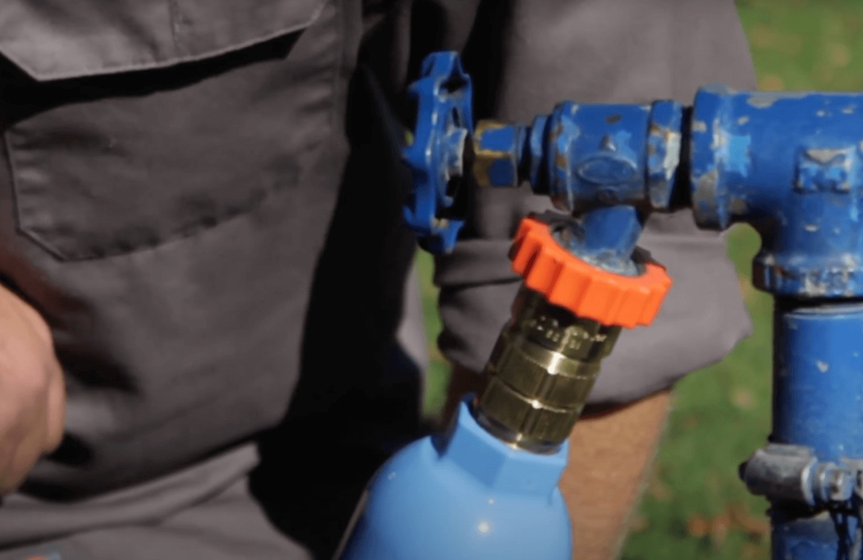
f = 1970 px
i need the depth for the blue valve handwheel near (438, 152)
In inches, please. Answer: 25.1 in
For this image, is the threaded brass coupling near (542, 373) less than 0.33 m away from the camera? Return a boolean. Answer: false
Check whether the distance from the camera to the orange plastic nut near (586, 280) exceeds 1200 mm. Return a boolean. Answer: false
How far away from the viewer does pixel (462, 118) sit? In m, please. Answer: 0.656 m
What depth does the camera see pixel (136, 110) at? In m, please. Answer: 0.749 m
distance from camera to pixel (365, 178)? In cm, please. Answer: 83.7 cm
